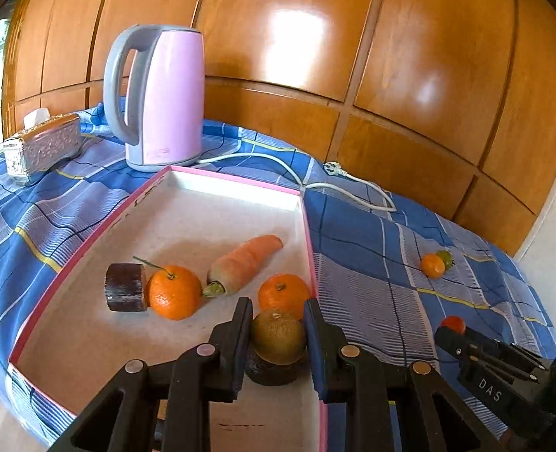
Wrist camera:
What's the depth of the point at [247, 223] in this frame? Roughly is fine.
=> about 27 cm
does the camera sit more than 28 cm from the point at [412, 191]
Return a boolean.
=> true
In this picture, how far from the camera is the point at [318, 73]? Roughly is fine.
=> about 43 cm
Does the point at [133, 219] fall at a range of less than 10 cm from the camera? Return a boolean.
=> false
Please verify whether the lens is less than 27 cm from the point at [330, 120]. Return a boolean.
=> false
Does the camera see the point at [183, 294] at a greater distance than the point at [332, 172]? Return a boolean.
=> false
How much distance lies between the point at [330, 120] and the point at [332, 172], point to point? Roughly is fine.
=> about 12 cm
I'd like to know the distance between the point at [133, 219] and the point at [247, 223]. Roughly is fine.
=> about 13 cm
